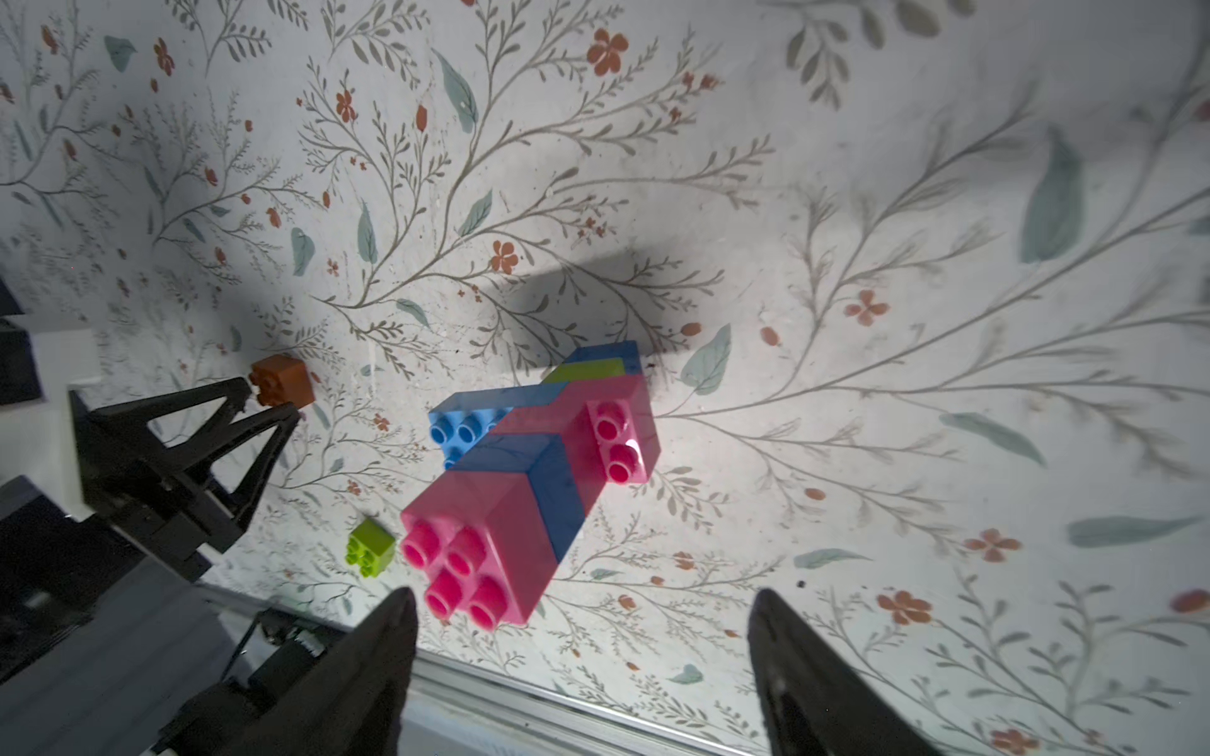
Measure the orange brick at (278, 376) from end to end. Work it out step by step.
Actual size: about 3.5 cm
Endpoints: (272, 355), (286, 403)
Size in pixels = sqrt((286 - 272)^2 + (403 - 355)^2) = 50 px
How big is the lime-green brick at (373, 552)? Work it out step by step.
Actual size: about 3.8 cm
Endpoints: (351, 533), (387, 564)
Size in pixels = sqrt((387 - 351)^2 + (564 - 533)^2) = 48 px
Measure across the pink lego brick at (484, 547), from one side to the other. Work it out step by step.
Actual size: about 3.3 cm
Endpoints: (422, 569), (544, 527)
Size in pixels = sqrt((544 - 422)^2 + (569 - 527)^2) = 129 px
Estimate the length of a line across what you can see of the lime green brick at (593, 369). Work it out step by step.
Actual size: about 3.3 cm
Endpoints: (549, 375), (624, 366)
Size in pixels = sqrt((624 - 549)^2 + (375 - 366)^2) = 76 px
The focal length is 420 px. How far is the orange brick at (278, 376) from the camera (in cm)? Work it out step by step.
Distance = focal length * actual size / size in pixels = 420 * 3.5 / 50 = 29.4 cm
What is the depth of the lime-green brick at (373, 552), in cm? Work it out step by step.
Distance = focal length * actual size / size in pixels = 420 * 3.8 / 48 = 33.2 cm
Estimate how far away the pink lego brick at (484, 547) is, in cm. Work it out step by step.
Distance = focal length * actual size / size in pixels = 420 * 3.3 / 129 = 10.7 cm
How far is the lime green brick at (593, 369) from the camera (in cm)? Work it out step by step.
Distance = focal length * actual size / size in pixels = 420 * 3.3 / 76 = 18.2 cm
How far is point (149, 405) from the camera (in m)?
0.267
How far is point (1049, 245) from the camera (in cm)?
12.7
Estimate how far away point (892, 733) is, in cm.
5.8
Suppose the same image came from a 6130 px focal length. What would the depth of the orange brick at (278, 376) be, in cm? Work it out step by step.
Distance = focal length * actual size / size in pixels = 6130 * 3.5 / 50 = 429.1 cm
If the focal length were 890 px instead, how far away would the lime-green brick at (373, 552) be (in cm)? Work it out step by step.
Distance = focal length * actual size / size in pixels = 890 * 3.8 / 48 = 70.5 cm
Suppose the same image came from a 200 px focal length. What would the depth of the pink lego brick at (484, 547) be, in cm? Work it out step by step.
Distance = focal length * actual size / size in pixels = 200 * 3.3 / 129 = 5.1 cm
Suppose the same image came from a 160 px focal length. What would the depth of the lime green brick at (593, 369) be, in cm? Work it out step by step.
Distance = focal length * actual size / size in pixels = 160 * 3.3 / 76 = 6.9 cm
